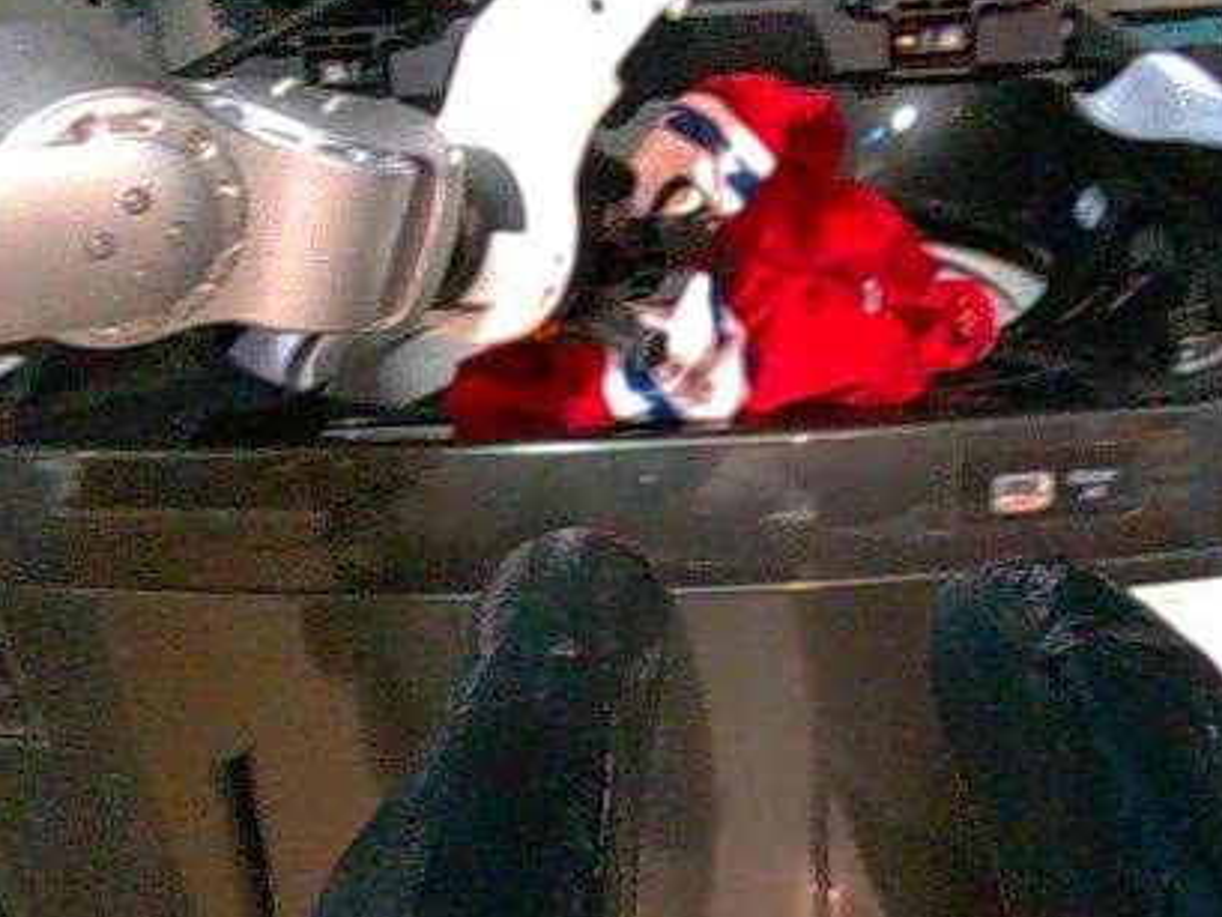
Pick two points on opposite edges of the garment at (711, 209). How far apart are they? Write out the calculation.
Physical size ~ 10.8 cm
Edges: (701, 87), (730, 417)
Apparent size = sqrt((730 - 701)**2 + (417 - 87)**2) = 331 px
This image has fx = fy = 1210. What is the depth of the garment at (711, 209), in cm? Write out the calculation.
Depth = focal length * physical size / apparent size = 1210 * 10.8 / 331 = 39.5 cm
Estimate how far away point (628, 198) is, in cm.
38.5
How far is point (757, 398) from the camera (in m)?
0.392
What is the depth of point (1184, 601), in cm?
38.4
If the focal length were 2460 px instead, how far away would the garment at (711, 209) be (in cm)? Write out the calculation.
Depth = focal length * physical size / apparent size = 2460 * 10.8 / 331 = 80.3 cm
